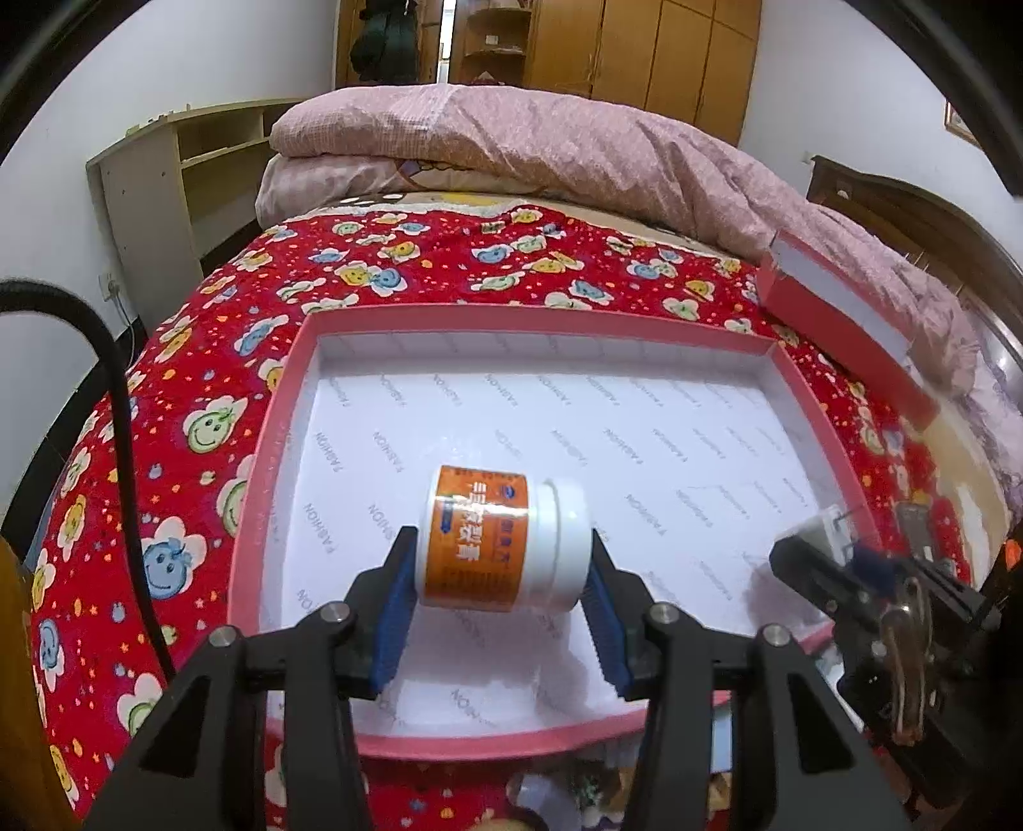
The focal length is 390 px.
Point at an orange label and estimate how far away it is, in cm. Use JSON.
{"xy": [499, 537], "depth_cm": 9.0}
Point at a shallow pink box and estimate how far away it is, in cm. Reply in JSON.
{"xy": [282, 410], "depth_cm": 13.8}
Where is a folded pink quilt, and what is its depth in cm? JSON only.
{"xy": [512, 141], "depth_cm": 49.3}
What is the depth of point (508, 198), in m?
0.53
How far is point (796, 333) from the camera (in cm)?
31.6
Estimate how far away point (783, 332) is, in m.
0.32
